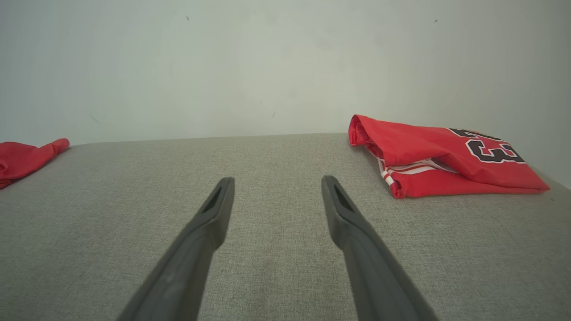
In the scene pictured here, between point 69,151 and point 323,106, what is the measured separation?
590 mm

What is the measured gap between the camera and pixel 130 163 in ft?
1.205

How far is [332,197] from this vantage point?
0.314ft

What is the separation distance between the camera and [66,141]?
1.657 feet

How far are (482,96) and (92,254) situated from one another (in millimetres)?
798

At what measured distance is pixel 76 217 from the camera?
259 millimetres

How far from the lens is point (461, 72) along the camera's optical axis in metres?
0.497

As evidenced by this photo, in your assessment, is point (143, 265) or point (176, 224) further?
point (176, 224)

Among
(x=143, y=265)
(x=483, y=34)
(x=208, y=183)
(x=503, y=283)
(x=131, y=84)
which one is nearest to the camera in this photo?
(x=503, y=283)

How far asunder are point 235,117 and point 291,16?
0.908ft

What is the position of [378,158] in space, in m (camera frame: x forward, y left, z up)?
(0.320, -0.136, 0.027)

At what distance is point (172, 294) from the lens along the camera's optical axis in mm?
57

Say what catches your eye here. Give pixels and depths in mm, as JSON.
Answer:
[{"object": "jersey", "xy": [442, 160], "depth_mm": 258}]

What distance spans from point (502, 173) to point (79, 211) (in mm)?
533

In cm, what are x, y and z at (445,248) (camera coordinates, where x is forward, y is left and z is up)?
(19.3, -14.5, -6.6)

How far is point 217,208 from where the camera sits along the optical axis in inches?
3.46

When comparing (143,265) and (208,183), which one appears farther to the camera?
(208,183)

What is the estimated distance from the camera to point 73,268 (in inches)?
8.00
